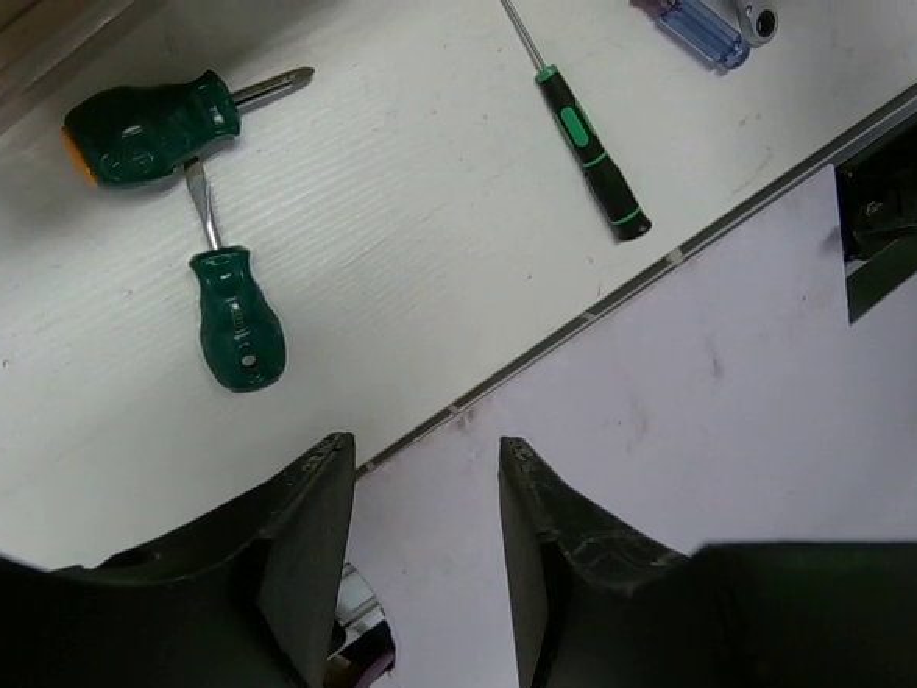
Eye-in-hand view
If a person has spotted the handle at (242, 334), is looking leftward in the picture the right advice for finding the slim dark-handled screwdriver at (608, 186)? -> no
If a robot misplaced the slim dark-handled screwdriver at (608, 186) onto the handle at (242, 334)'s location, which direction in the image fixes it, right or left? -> right
